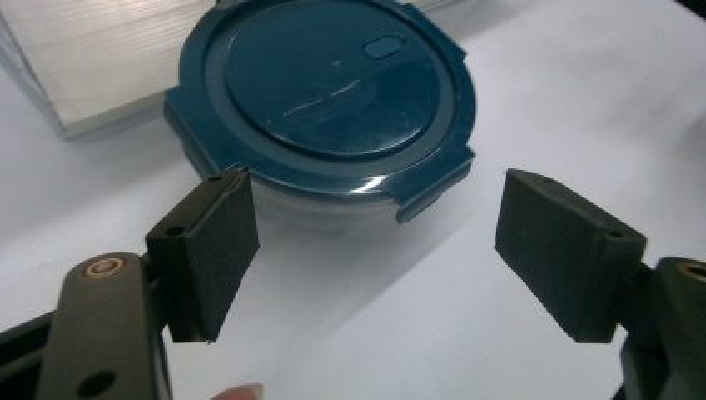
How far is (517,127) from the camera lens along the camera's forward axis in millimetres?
284

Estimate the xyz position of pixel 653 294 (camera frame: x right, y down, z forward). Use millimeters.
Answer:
(56, 17, 67)

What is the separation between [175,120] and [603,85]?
14.25 inches

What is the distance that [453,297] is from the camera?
20.7 centimetres

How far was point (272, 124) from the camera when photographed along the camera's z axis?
0.158 meters

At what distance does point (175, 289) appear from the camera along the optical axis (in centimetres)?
7.5

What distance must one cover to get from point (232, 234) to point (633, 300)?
0.295ft

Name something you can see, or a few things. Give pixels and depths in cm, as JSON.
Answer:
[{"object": "round container", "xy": [333, 107], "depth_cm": 16.9}]

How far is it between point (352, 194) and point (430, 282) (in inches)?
3.52

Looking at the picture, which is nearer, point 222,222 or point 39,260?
point 222,222

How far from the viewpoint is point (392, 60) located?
7.50 inches

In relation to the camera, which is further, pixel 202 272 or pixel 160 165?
pixel 160 165

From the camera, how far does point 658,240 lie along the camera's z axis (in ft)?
0.836

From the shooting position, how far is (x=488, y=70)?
0.311 m

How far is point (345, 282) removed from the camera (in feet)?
0.656

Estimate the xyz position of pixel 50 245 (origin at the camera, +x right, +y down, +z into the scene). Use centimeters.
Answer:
(-15.2, 2.3, 18.0)

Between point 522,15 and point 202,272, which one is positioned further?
point 522,15

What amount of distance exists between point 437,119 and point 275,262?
0.373 ft
